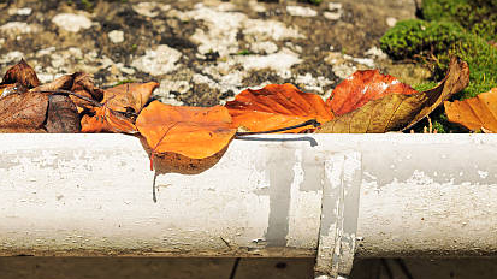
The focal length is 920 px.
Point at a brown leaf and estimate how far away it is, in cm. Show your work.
Location: (400, 106)
Edge pixels: (315, 131), (467, 79)
Span in the image = sqrt((467 - 315)**2 + (131 - 79)**2) = 161 px
True span ~ 12.3 cm
Distance = focal length * true span / span in the image = 920 * 12.3 / 161 = 70.3 cm
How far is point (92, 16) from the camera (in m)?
0.93
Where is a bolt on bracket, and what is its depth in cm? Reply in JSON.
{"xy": [336, 238], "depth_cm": 66.7}
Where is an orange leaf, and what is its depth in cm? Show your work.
Location: (277, 108)
Edge pixels: (228, 108), (329, 107)
Span in the image = sqrt((329 - 228)**2 + (108 - 107)**2) = 101 px
True span ~ 8.1 cm
Distance = focal length * true span / span in the image = 920 * 8.1 / 101 = 73.8 cm
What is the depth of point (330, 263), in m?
0.68
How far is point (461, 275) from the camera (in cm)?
91.3
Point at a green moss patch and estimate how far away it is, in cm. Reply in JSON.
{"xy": [445, 48], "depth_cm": 84.8}
